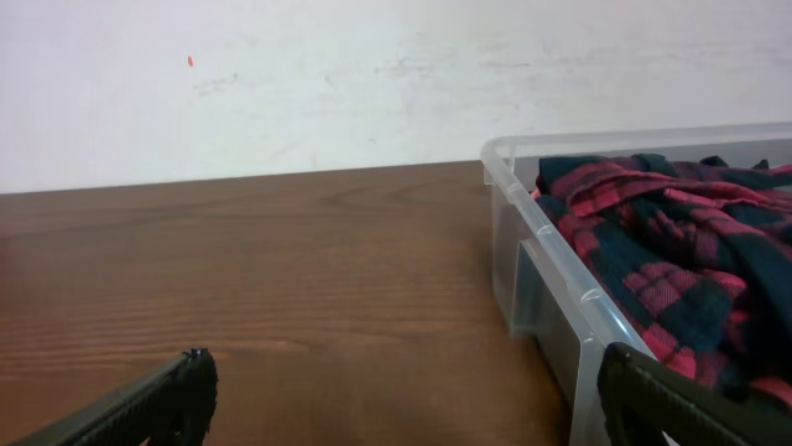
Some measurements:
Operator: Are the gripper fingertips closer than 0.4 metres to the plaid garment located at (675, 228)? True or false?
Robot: true
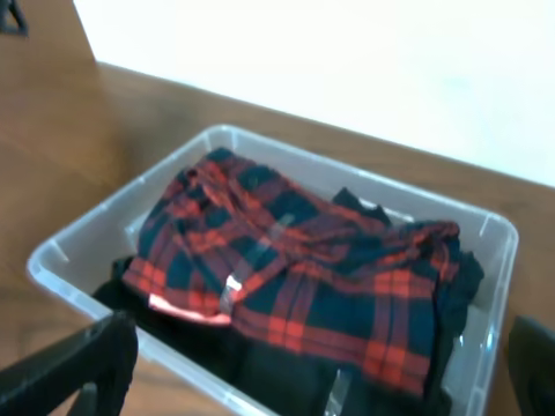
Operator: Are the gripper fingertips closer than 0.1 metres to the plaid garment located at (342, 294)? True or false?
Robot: false
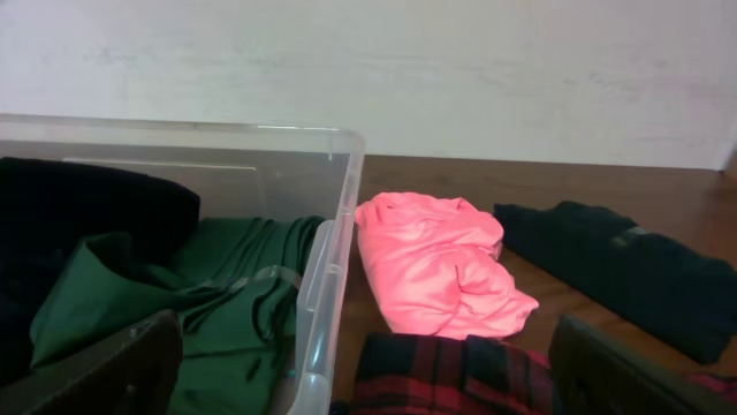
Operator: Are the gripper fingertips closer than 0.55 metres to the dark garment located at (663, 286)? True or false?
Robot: true
